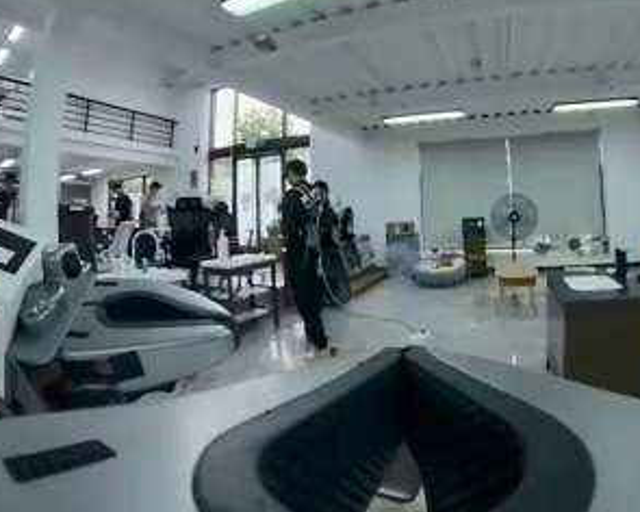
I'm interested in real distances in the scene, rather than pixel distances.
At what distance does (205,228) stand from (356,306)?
6.844ft

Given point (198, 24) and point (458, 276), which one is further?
point (458, 276)

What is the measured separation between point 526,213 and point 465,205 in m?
1.004

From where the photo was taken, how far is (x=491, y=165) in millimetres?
4531

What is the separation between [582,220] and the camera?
13.164 ft

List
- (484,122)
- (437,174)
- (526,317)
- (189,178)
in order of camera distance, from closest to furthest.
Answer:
(526,317), (484,122), (437,174), (189,178)

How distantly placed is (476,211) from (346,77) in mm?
2935

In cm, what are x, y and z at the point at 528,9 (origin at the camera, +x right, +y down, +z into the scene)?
(136.7, -169.4, 153.6)

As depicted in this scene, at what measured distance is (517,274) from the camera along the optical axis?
3.232 metres

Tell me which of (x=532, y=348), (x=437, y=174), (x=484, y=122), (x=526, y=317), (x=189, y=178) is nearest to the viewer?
(x=532, y=348)

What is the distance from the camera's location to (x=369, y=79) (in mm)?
3594

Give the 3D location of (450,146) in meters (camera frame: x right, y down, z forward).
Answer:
(2.048, -1.738, 4.755)

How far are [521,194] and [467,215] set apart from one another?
0.959m

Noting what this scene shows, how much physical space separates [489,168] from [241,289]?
396.8 cm

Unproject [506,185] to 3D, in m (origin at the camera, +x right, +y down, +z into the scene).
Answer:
(2.896, -1.044, 4.487)

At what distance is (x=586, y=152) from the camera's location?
3.708 metres

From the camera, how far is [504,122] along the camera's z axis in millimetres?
4215

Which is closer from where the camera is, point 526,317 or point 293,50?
point 293,50

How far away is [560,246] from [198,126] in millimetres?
7767

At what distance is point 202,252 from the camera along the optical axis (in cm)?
401.4

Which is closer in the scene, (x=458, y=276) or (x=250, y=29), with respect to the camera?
(x=250, y=29)

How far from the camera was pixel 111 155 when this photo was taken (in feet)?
22.026

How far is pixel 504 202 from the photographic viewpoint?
4559mm
